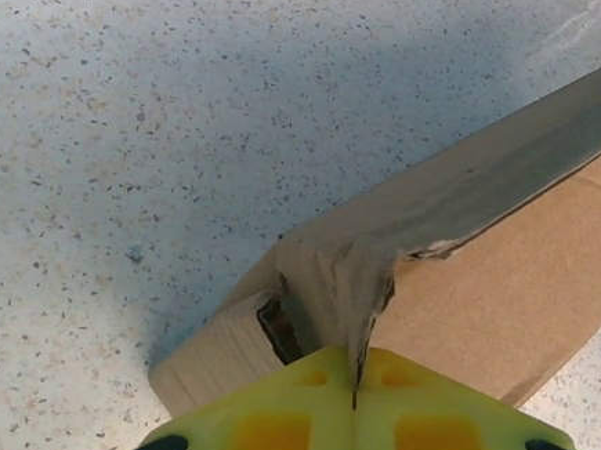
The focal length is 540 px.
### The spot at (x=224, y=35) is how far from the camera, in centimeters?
In camera coordinates, the spot at (x=224, y=35) has a depth of 31.1 centimeters.

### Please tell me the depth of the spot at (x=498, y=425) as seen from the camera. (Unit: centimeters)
Along the camera's viewing axis, the spot at (x=498, y=425) is 6.6 centimeters out.

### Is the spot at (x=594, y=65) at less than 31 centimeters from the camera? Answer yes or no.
No

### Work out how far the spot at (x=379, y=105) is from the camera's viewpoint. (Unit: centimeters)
The spot at (x=379, y=105) has a depth from the camera of 34.0 centimeters.

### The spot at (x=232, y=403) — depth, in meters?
The distance from the camera to the spot at (x=232, y=403) is 0.074 meters.

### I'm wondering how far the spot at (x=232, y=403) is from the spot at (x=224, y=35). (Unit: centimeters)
The spot at (x=224, y=35) and the spot at (x=232, y=403) sit about 27.5 centimeters from each other.

